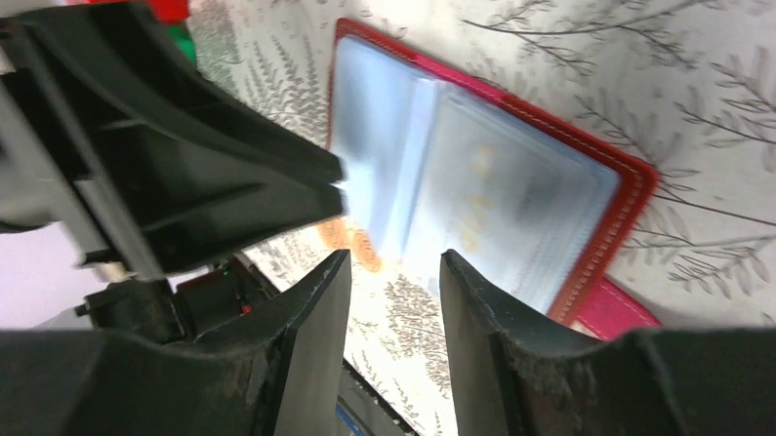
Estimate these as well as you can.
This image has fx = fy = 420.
how far left or right do the fingers have to go to be in line with the card holder at x=479, y=178
I need it in centimetres. A rough figure will do. Digits only. Positive means right. 3
What is the separation between the fingertips and the red cover at x=637, y=175 in centimetres? A rough figure will do. Digits only. 8
